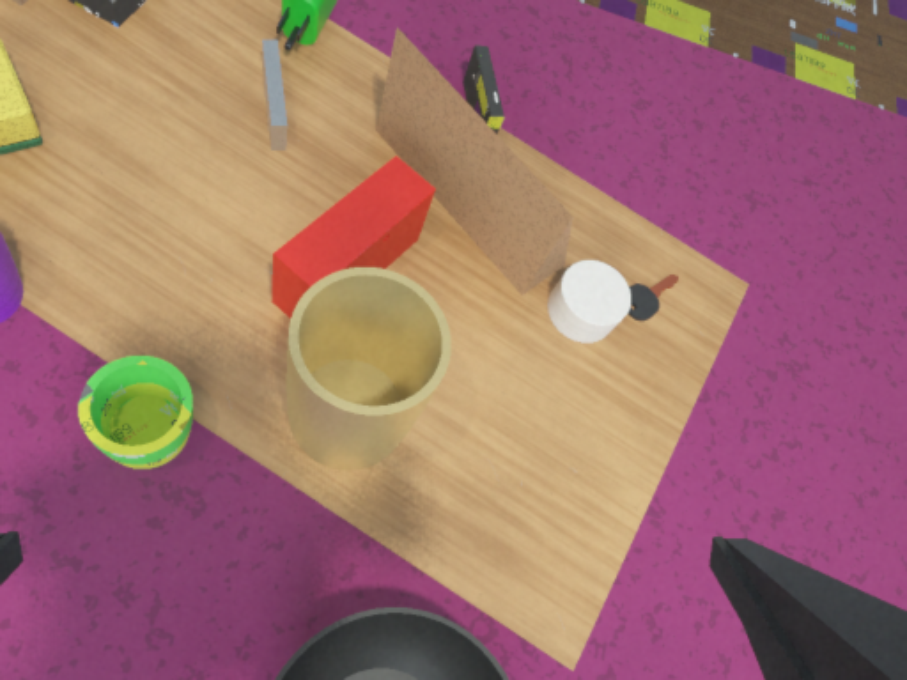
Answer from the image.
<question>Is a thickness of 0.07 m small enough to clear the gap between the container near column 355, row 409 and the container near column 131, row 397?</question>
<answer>nope</answer>
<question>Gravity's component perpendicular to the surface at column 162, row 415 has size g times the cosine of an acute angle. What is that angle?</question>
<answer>0 deg</answer>
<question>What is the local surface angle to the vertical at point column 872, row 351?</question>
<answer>90 deg</answer>
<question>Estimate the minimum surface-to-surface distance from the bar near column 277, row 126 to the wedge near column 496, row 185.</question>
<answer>0.06 m</answer>
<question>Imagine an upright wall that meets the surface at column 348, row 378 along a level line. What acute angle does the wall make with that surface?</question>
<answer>90 deg</answer>
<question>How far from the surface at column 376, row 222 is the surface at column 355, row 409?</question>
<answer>0.12 m</answer>
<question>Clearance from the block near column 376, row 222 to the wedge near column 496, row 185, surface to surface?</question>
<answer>0.03 m</answer>
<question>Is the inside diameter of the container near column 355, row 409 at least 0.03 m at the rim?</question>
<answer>yep</answer>
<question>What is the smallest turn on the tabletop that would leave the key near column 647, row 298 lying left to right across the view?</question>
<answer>37 deg</answer>
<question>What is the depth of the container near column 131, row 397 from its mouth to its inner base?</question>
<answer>0.03 m</answer>
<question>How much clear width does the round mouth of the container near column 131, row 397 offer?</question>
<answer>0.04 m</answer>
